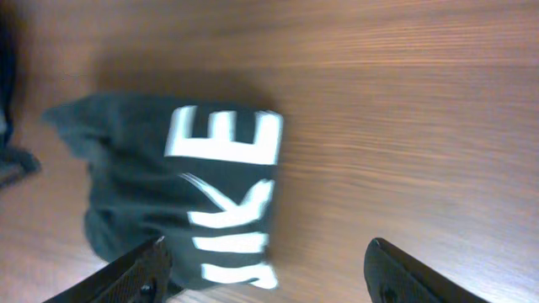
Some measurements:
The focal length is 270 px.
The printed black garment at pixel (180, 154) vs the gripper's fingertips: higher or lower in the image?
The printed black garment at pixel (180, 154) is higher in the image.
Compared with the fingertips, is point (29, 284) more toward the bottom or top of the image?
Point (29, 284) is closer to the bottom edge than the fingertips.
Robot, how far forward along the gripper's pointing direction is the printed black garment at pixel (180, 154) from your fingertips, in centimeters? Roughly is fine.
Around 12 cm to go.
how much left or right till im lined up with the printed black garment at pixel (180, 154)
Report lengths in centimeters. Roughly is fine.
My estimate is 7 cm to the left.
